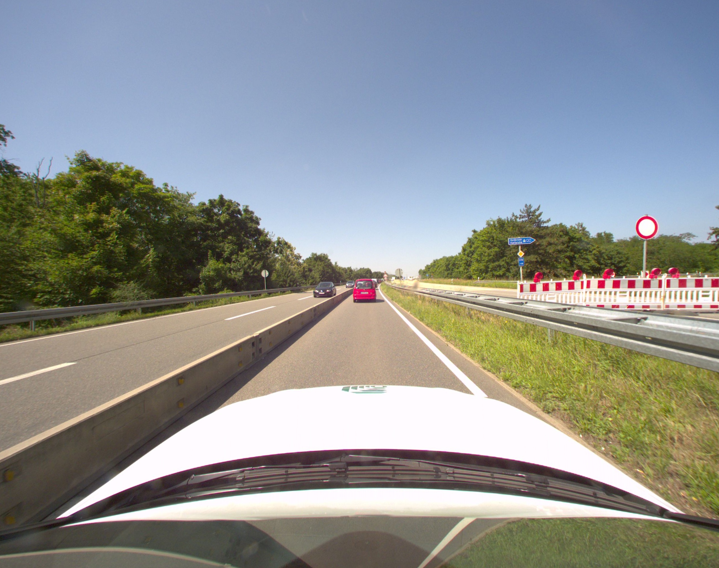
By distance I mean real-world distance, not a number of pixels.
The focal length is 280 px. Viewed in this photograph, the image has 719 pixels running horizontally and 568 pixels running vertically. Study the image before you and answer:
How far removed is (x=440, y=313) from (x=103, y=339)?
10406mm

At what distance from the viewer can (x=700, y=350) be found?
249 centimetres

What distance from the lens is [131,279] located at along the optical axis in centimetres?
1689

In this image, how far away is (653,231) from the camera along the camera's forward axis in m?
8.73

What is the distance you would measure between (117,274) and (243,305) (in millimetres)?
6837

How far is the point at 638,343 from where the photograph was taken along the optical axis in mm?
3002

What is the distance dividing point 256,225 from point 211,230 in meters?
5.18

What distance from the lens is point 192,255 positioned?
3125 centimetres

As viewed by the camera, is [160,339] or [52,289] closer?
[160,339]

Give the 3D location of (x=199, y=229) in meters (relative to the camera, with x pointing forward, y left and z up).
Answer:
(32.12, 18.47, 6.24)

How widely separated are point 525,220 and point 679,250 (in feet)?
222

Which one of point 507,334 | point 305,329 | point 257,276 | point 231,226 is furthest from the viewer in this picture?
point 231,226

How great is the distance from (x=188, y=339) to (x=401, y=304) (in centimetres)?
1078

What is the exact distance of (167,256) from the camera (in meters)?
29.6

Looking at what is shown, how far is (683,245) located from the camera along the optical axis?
75370 mm

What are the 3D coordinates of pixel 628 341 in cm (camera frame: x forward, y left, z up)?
(310, -301, -63)

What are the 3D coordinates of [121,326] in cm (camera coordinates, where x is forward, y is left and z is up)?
(1014, 864, -153)

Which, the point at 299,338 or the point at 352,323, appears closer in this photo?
the point at 299,338

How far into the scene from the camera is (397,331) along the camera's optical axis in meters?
8.44

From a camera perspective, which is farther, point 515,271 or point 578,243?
point 578,243

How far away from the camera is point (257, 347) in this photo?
5.32 meters

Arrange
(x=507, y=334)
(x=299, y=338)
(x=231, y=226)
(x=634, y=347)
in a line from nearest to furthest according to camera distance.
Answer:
(x=634, y=347) → (x=507, y=334) → (x=299, y=338) → (x=231, y=226)

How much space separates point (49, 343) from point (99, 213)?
14.5 metres
